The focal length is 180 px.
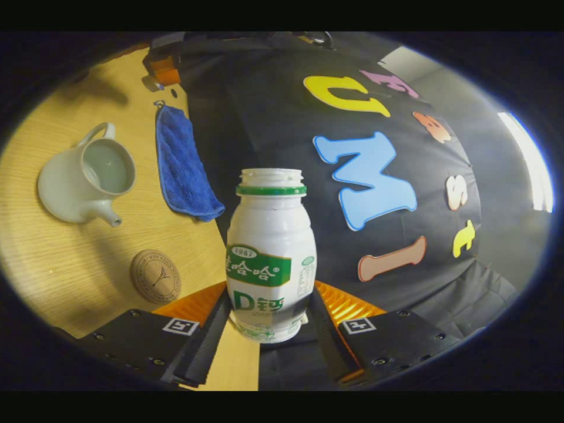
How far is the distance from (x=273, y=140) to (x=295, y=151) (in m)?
0.073

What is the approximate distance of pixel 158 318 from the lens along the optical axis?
56 millimetres

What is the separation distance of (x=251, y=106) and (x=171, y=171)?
0.377 m

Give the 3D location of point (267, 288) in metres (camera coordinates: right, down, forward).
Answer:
(-0.007, 0.051, 0.094)

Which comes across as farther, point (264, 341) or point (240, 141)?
point (240, 141)

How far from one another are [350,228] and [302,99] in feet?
1.681

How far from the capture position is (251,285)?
0.312 feet

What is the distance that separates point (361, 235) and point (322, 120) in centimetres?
43.6

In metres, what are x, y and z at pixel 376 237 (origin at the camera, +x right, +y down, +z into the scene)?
(0.319, 0.087, 0.523)

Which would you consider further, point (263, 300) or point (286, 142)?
point (286, 142)

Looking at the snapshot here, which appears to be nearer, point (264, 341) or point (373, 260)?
point (264, 341)

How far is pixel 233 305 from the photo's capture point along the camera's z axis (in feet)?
0.364

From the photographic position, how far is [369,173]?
1.654ft

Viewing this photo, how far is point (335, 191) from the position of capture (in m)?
0.504

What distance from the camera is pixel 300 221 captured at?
0.329 feet

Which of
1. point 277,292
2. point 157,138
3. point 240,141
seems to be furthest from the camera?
point 240,141

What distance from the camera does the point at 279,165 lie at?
0.483 m

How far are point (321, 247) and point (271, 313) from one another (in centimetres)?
42.9

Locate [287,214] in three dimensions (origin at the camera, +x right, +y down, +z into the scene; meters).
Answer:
(0.003, 0.002, 0.096)

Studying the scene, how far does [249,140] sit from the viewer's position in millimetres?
474

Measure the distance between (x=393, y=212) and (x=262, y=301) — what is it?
23.30 inches

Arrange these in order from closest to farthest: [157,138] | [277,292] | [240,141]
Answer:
[277,292] → [157,138] → [240,141]

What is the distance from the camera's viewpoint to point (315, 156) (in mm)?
492
